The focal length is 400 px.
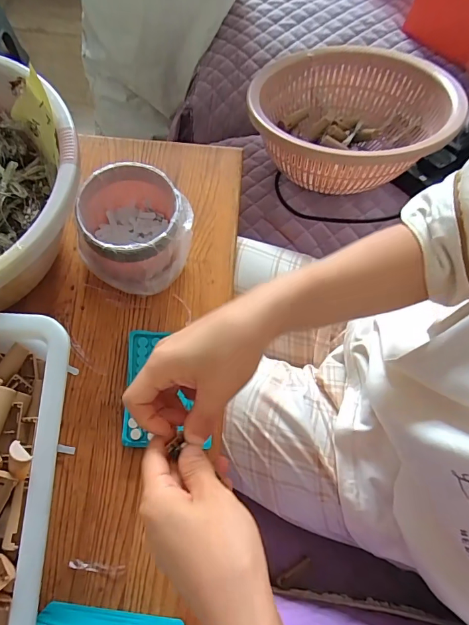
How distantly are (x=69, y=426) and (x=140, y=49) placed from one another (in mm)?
757

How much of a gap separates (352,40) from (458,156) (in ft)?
1.052

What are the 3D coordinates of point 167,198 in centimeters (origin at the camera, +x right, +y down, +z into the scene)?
(-8.9, -13.2, 48.7)

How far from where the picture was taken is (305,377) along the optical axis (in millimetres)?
486

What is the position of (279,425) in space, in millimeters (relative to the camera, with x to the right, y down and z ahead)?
(42, 130, 445)

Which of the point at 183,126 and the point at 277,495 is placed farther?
the point at 183,126

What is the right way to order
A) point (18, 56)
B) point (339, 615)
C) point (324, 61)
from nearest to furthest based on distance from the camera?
point (339, 615), point (324, 61), point (18, 56)

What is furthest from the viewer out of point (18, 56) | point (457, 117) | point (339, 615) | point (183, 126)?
point (18, 56)

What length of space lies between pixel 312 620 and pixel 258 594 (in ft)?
0.959

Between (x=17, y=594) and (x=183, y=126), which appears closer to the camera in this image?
(x=17, y=594)

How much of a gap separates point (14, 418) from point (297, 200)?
525mm

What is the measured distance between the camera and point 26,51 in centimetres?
129.8

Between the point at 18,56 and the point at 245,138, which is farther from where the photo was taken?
the point at 18,56

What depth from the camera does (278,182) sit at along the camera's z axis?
0.694m

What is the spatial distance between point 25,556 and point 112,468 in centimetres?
14.6

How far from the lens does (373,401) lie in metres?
0.410

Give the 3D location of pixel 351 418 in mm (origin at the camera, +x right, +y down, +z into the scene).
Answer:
(114, 117, 437)

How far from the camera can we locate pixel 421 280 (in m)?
0.371

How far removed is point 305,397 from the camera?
0.464 m

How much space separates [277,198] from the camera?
0.660 m

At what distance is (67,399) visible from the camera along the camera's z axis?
423 millimetres

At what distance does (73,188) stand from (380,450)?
0.405 meters

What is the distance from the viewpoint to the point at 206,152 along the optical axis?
23.00 inches
